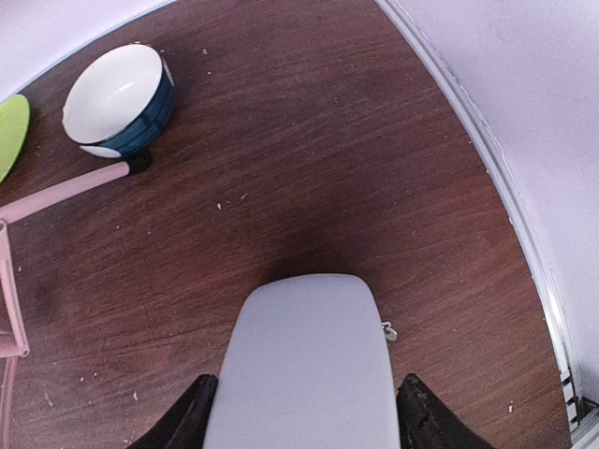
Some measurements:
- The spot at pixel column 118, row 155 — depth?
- 252 mm
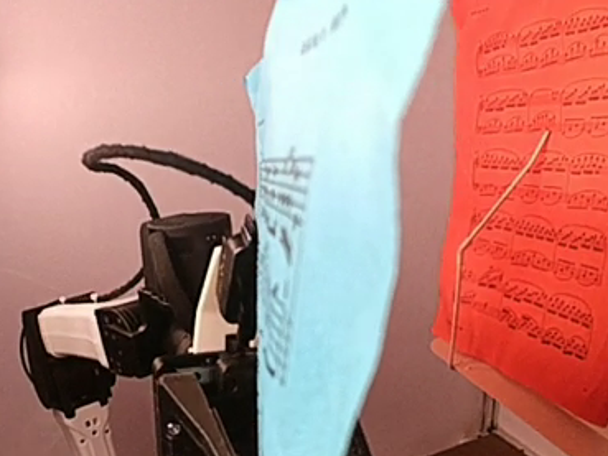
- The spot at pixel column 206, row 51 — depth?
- 788 mm
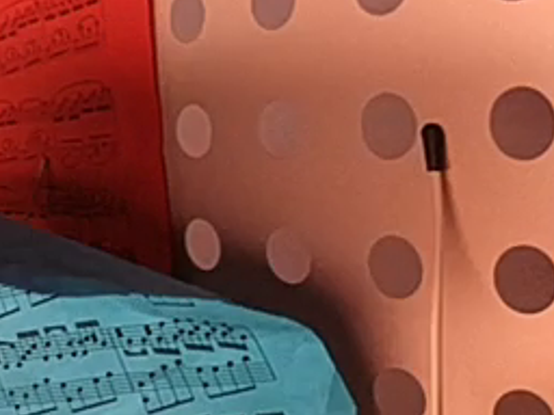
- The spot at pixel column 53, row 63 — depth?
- 320 mm
